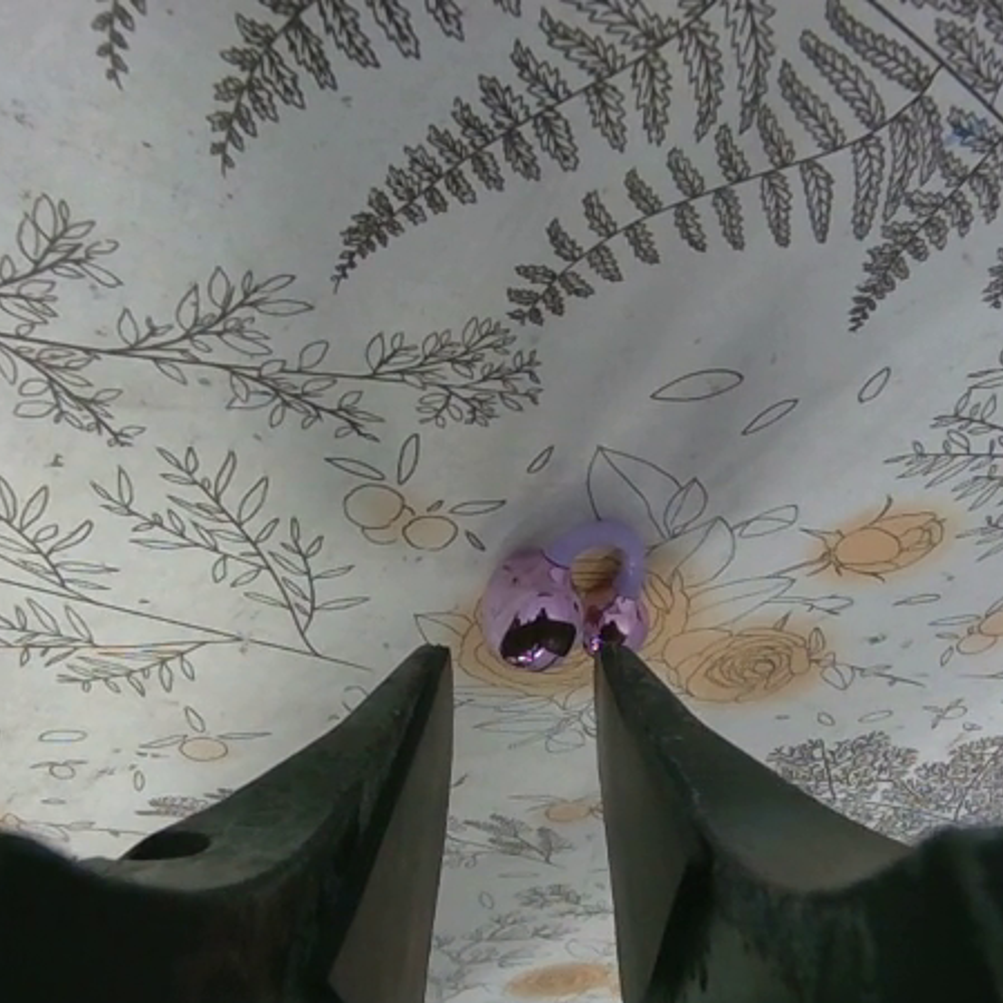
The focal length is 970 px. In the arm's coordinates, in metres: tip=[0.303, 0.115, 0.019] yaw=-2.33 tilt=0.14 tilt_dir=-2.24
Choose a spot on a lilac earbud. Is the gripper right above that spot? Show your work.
Lilac earbud: pixel (535, 615)
Spot straight below the gripper: (519, 645)
Gap right in the picture ≈ 0.003 m
Gap up in the picture ≈ 0.004 m
Picture right, in the arm's axes = (cos(yaw), sin(yaw)) = (cos(-2.33), sin(-2.33)) = (-0.688, -0.725)
Picture up, in the arm's axes = (-sin(yaw), cos(yaw)) = (0.725, -0.688)
Move = gap right * picture right + gap up * picture up = 0.003 * (-0.688, -0.725) + 0.004 * (0.725, -0.688) = (0.001, -0.005) m
New position = tip + move = (0.303, 0.115) + (0.001, -0.005) = (0.304, 0.110) m
Length of the move = sqrt(0.001^2 + (-0.005)^2) = 0.005 m
Lined up (within 0.02 m)? 0.005 < 0.02, so yes
